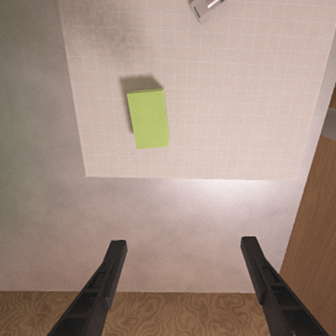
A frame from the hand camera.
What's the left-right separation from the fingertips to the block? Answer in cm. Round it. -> 4cm left
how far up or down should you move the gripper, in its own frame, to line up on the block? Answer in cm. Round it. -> 3cm up
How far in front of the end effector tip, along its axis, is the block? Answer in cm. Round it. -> 21cm
